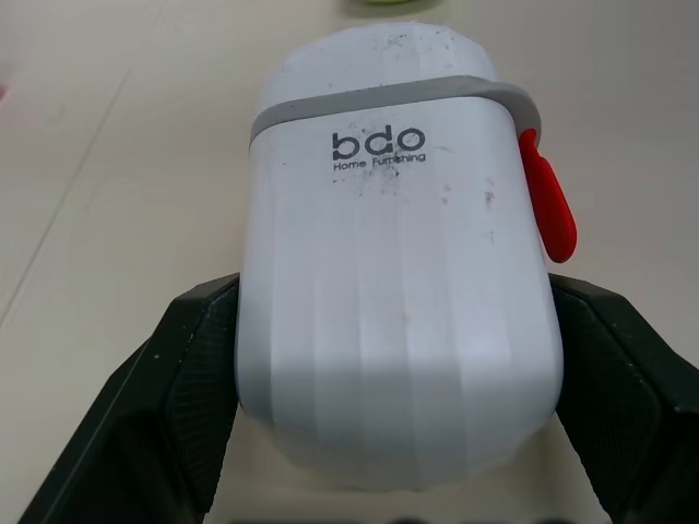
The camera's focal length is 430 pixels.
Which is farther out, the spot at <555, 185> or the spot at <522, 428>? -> It would be the spot at <555, 185>.
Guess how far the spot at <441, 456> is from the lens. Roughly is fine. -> It's roughly 3 inches from the lens.
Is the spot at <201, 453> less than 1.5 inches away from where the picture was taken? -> No
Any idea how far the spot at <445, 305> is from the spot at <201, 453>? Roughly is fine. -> About 2 inches, straight-line.
